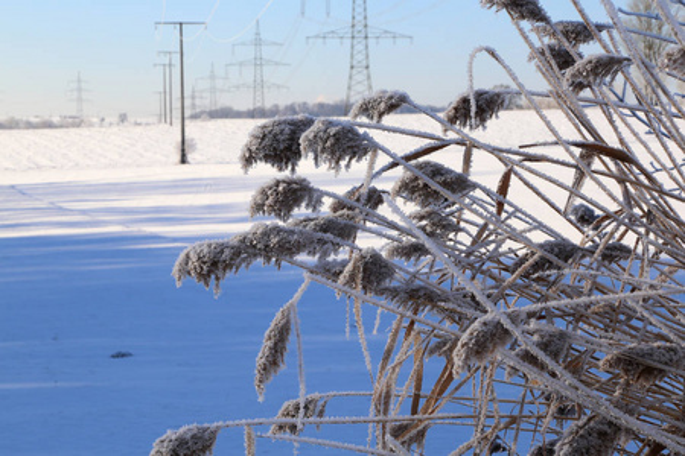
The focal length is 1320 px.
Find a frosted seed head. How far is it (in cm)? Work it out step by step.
Pixel: (273, 350)
Endpoints: (259, 397), (288, 304)
Size in the image = sqrt((288 - 259)^2 + (397 - 304)^2) = 97 px
True size: about 16.0 cm
Depth = focal length * true size / size in the image = 1320 * 16.0 / 97 = 217.7 cm
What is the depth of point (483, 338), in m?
1.836
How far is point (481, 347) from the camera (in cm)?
182.9
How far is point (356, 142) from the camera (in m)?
2.354
